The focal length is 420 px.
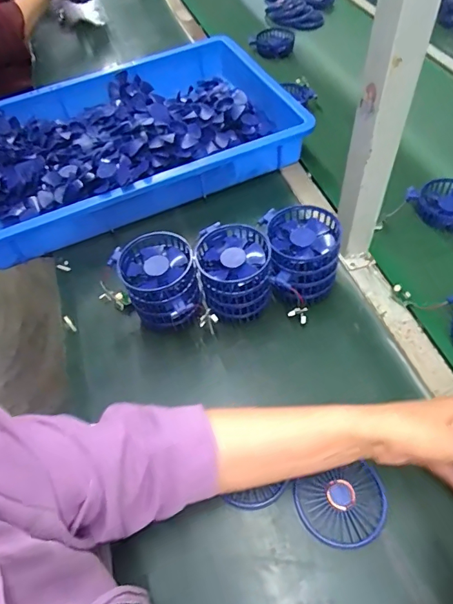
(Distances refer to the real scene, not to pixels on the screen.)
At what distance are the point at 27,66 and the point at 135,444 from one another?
119.2cm

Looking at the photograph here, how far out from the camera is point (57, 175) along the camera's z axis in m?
0.654

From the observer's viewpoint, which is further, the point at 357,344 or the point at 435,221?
the point at 435,221

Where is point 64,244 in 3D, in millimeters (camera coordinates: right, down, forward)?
(-246, -90, 630)

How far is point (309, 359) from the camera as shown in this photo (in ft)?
1.771

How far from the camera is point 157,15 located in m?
1.216

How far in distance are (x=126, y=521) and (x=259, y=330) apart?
268mm

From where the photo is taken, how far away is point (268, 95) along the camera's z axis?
0.680m

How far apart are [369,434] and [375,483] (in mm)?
87

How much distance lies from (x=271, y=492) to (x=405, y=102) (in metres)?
0.415

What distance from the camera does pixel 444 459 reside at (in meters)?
0.362

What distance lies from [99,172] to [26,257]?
169 mm

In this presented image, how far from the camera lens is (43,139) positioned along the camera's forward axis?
2.415ft

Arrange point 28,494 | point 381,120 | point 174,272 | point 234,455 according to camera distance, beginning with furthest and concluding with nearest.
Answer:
point 174,272, point 381,120, point 234,455, point 28,494

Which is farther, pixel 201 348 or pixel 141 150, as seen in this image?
pixel 141 150

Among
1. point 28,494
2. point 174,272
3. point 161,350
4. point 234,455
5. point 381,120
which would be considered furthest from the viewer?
point 161,350

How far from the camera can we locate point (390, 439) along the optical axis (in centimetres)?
36.8

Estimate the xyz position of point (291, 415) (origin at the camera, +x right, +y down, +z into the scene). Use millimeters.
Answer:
(59, 102, 387)

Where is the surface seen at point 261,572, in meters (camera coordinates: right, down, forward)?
(0.032, 0.253, 0.406)

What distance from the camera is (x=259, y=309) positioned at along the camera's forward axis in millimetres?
526

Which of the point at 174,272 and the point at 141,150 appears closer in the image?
the point at 174,272

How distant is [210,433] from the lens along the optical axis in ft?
1.243

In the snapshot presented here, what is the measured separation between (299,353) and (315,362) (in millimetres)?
23
